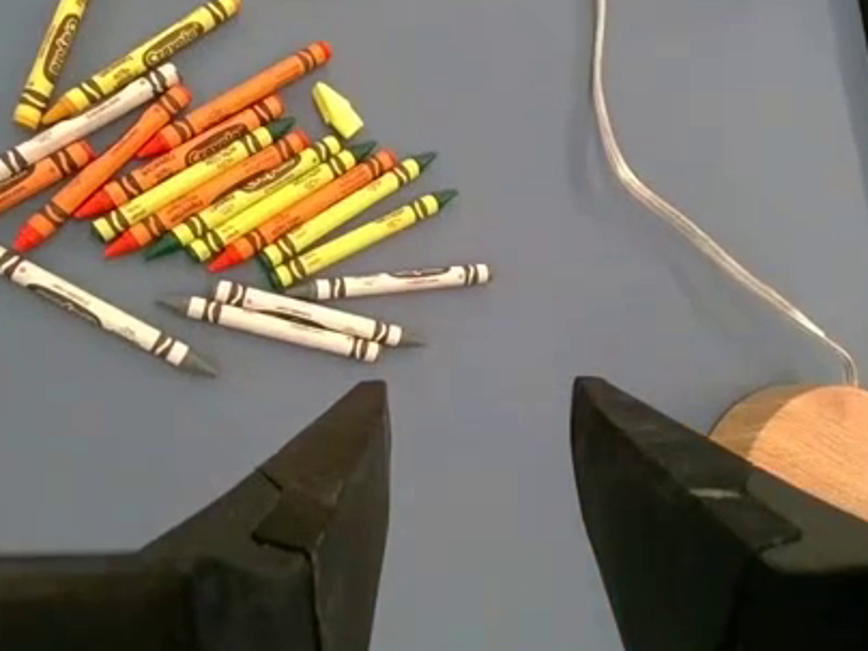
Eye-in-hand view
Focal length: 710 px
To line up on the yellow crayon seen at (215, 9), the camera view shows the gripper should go up.
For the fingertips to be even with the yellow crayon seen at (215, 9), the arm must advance 0.213m.
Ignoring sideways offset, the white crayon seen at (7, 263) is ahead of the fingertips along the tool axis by 0.141m.
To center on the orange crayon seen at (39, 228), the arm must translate left.
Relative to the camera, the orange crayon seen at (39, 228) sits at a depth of 0.254m.
